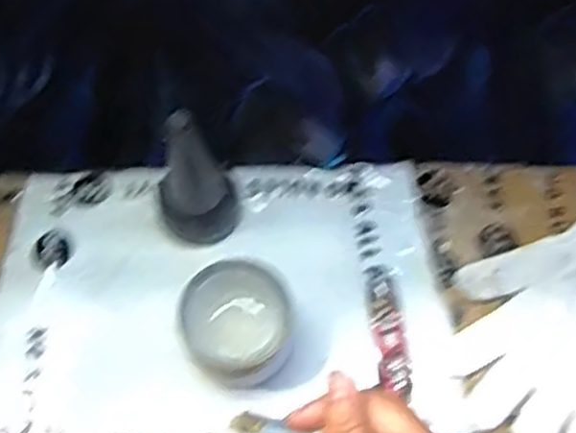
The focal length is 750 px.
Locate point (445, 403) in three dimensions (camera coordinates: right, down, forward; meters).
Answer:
(0.115, 0.137, 0.555)

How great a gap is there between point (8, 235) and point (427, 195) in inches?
13.76

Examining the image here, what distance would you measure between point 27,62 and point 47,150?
90 mm

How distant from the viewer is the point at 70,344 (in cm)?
57.0

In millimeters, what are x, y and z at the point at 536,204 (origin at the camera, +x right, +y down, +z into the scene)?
(206, -10, 629)

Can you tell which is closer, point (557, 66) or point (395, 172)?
point (395, 172)

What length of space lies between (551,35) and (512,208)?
21.9cm

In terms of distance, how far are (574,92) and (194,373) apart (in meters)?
0.426

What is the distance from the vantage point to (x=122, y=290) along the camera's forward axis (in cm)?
58.7

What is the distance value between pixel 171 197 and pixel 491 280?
26.0cm

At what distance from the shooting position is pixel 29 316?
0.580 m

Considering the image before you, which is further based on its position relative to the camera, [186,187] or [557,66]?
[557,66]

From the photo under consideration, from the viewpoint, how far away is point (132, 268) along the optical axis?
595 mm

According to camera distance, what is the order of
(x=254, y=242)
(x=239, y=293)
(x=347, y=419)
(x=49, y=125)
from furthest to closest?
(x=49, y=125)
(x=254, y=242)
(x=239, y=293)
(x=347, y=419)

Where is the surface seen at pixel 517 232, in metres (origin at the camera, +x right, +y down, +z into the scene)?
(0.187, 0.013, 0.616)

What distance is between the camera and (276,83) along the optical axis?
638 millimetres

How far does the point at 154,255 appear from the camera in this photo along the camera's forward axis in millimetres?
600

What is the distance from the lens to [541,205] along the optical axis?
0.629 metres

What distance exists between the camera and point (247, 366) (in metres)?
0.537

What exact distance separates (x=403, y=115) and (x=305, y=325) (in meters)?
0.230

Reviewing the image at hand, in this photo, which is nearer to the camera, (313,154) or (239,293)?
(239,293)

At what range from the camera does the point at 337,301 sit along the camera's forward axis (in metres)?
0.589

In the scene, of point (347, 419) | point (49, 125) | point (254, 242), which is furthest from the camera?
point (49, 125)
